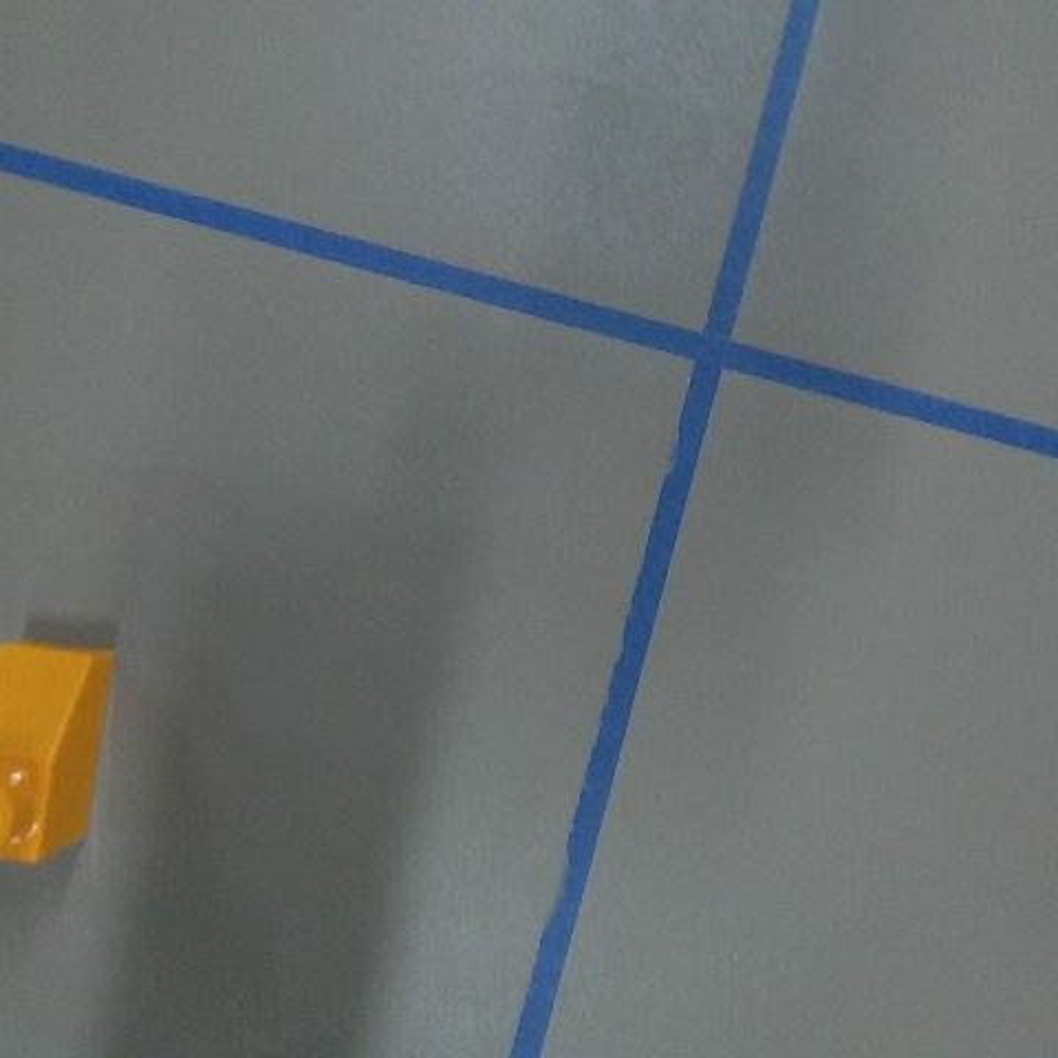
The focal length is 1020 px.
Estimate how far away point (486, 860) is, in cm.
35.1
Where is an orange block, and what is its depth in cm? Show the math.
Pixel: (12, 799)
Edges: (0, 857), (32, 645)
Size in pixels = sqrt((32 - 0)^2 + (857 - 645)^2) = 214 px
Real size ≈ 6.7 cm
Depth = focal length * real size / size in pixels = 1020 * 6.7 / 214 = 31.9 cm
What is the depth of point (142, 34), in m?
0.365
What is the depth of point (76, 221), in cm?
36.1
